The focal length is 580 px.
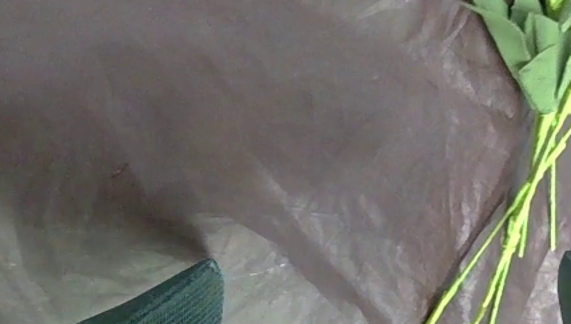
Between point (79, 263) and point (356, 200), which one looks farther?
point (356, 200)

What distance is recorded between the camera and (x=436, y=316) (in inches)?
8.30

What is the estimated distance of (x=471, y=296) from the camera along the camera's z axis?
0.706 ft

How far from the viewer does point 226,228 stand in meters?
0.173

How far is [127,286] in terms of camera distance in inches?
6.31

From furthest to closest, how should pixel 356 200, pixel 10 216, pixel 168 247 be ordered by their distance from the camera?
pixel 356 200
pixel 168 247
pixel 10 216

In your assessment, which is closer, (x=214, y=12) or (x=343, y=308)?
(x=214, y=12)

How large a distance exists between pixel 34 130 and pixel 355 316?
0.116 m

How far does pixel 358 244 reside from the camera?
193 millimetres

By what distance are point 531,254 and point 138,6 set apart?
16.8 cm

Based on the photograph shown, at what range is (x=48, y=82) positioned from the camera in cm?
14.4

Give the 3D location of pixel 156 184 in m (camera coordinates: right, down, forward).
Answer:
(-0.033, 0.006, 0.160)

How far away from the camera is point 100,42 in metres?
0.147

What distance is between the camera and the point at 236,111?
16.6 centimetres

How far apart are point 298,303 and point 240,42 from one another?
0.279 feet

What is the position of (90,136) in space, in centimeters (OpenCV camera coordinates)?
(-4.5, -0.6, 14.9)

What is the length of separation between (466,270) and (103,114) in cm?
13.7

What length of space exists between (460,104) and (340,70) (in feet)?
0.157

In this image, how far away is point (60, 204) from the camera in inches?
5.78

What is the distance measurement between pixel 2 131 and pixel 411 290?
0.137 meters

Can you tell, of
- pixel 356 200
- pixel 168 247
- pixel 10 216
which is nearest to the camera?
pixel 10 216

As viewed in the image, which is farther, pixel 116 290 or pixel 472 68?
pixel 472 68

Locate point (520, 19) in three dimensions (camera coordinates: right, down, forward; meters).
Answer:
(0.078, -0.048, 0.183)
